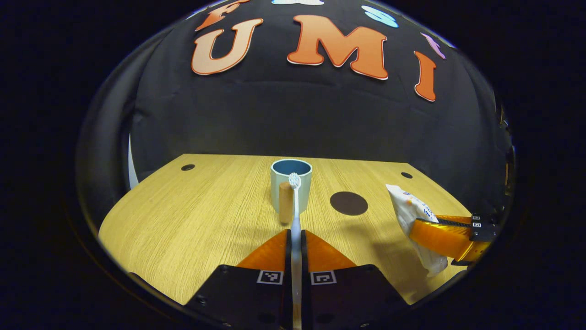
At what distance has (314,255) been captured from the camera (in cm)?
7.2

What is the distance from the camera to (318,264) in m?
0.06

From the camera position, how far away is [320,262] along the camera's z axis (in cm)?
6.5
